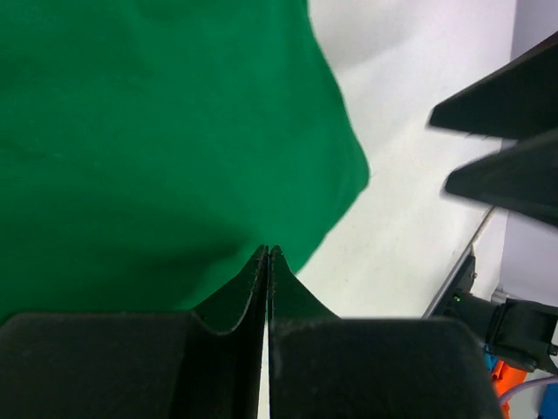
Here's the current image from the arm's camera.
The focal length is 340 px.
[INFO] distance camera to point (23, 301) (m): 0.114
[INFO] sensor-to-point (407, 299) distance (m): 0.417
[INFO] depth to point (38, 191) (m): 0.108
